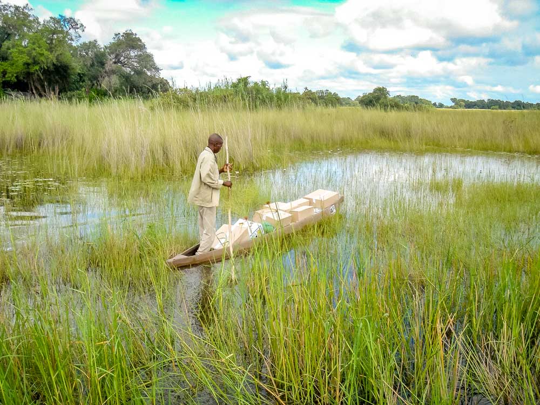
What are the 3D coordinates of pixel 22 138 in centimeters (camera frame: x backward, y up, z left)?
(-1291, 191, 737)

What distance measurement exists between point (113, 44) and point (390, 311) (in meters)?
38.1

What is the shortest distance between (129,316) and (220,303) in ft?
2.43

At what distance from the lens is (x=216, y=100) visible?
41.2 feet

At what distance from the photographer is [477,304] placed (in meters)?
3.23

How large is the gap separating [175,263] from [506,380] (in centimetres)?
335

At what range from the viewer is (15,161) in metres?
11.2

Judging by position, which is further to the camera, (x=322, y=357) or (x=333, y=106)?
(x=333, y=106)

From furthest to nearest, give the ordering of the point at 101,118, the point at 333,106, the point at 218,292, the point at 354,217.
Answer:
the point at 333,106, the point at 101,118, the point at 354,217, the point at 218,292

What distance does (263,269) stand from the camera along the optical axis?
3.25m

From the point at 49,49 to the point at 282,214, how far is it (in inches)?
1077

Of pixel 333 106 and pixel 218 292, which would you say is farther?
pixel 333 106

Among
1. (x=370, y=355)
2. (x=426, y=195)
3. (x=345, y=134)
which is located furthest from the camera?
(x=345, y=134)

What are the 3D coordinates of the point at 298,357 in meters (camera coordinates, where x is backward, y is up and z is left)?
(-2.72, -0.98, -0.18)

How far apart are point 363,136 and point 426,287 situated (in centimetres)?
1377

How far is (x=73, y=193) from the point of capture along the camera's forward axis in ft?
25.7

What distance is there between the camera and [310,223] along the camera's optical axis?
20.4 feet

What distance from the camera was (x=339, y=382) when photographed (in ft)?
8.07

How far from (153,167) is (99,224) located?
4.33m

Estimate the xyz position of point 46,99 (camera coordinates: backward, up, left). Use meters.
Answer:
(-17.16, 4.10, 8.87)

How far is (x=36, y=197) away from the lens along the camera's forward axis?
304 inches

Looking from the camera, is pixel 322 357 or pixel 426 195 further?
pixel 426 195

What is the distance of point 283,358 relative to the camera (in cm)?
261
